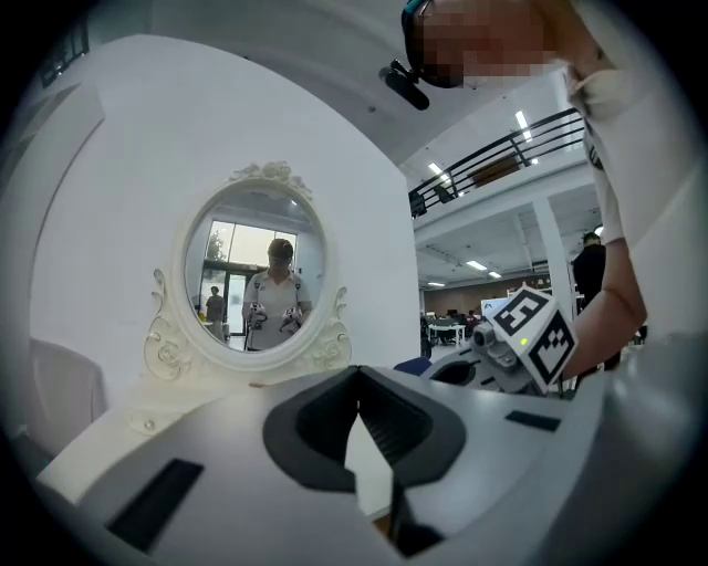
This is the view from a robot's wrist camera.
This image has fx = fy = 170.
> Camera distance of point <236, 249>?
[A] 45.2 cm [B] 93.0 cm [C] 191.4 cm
[A] 45.2 cm
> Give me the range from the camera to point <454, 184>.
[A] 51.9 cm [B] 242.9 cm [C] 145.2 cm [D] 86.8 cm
[B] 242.9 cm
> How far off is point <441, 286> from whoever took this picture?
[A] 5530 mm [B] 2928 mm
[A] 5530 mm
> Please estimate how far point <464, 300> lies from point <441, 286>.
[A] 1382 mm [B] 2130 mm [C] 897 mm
[C] 897 mm
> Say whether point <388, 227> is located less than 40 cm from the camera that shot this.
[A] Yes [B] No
[B] No
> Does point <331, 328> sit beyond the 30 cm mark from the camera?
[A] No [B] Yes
[B] Yes
